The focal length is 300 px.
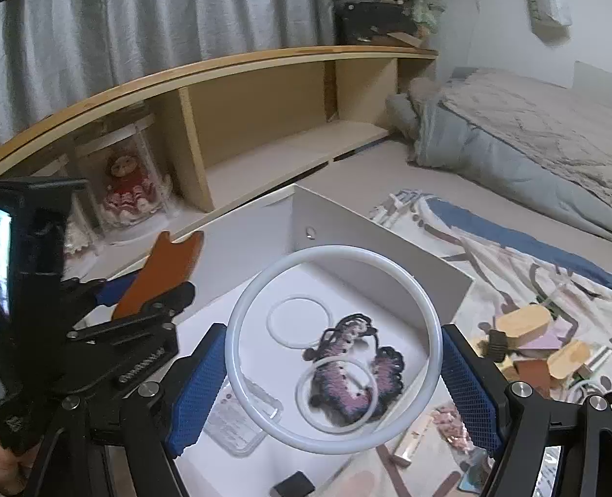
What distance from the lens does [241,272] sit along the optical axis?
397 millimetres

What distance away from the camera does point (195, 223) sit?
0.538 m

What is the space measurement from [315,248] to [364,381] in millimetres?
221

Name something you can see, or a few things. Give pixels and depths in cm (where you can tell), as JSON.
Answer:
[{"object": "big white ring", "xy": [245, 302]}, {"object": "clear tray", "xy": [239, 429]}, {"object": "curtain", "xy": [137, 14]}, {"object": "small black block", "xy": [292, 487], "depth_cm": 19.6}]

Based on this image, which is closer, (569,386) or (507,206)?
(569,386)

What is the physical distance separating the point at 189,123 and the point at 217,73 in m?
0.098

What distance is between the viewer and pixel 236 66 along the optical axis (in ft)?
1.505

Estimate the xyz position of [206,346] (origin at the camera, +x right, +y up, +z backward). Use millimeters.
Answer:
(-34, -33, -95)

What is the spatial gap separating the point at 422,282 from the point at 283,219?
0.202 m

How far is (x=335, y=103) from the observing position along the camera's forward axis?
1.019 metres

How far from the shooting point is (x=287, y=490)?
19.4 cm

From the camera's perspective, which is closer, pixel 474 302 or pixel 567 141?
pixel 474 302

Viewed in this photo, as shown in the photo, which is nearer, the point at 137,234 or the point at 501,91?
the point at 137,234

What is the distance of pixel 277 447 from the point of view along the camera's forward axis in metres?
0.241

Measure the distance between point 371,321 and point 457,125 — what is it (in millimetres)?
581

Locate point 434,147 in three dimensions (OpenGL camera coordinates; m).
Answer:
(0.317, 0.255, -0.674)

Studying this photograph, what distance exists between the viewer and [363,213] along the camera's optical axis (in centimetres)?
56.9

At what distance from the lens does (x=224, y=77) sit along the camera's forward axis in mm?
677
